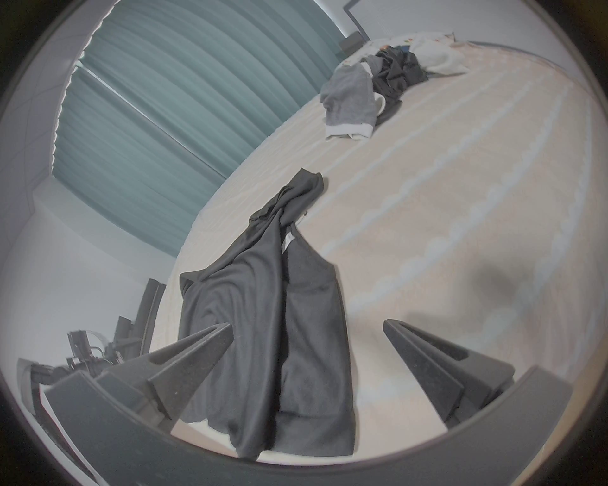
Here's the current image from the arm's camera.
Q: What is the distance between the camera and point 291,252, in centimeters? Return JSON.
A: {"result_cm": 22.9}
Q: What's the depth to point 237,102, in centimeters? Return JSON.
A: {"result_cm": 106.3}
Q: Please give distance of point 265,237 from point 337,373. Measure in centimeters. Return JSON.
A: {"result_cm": 22.5}
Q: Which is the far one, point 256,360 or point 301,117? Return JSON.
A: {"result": "point 301,117"}
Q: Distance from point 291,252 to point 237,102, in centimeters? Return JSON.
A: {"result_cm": 155.2}
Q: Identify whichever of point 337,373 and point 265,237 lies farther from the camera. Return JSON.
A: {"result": "point 265,237"}
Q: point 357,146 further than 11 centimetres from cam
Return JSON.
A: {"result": true}
